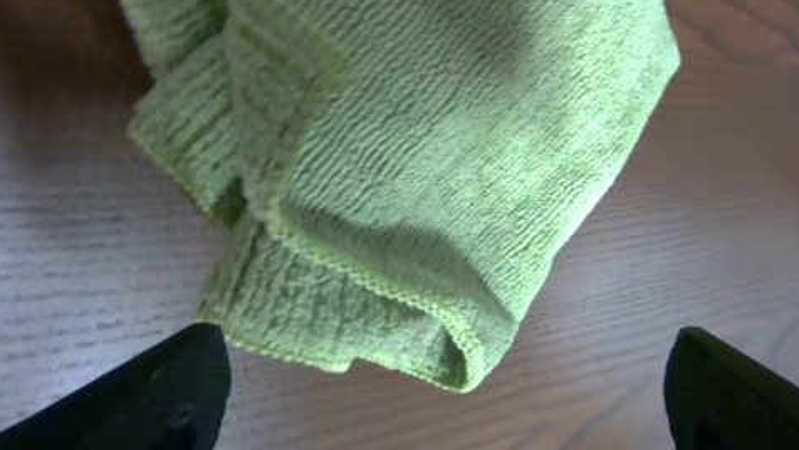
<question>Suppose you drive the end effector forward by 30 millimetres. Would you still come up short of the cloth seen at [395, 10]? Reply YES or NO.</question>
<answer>YES</answer>
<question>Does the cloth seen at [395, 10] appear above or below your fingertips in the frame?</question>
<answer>above</answer>
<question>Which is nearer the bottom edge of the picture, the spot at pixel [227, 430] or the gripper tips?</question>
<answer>the spot at pixel [227, 430]</answer>
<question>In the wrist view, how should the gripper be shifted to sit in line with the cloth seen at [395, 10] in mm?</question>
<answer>9 millimetres to the left, then 51 millimetres up</answer>
